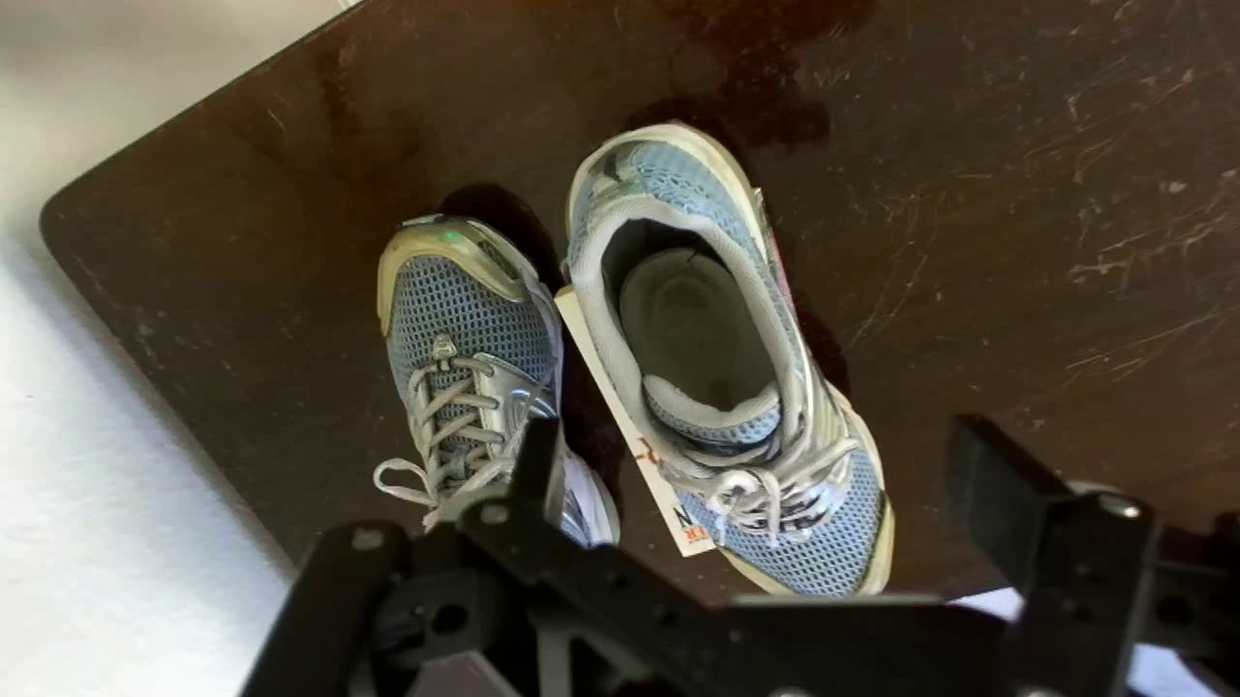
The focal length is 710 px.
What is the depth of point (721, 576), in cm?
50.2
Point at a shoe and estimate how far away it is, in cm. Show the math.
Pixel: (756, 432)
Edges: (630, 417), (802, 339)
Size in the image = √((802 - 630)² + (417 - 339)²) = 189 px
Real size ≈ 7.4 cm
Depth = focal length × real size / size in the image = 710 × 7.4 / 189 = 27.8 cm
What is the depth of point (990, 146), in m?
0.360
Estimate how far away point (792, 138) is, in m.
0.371
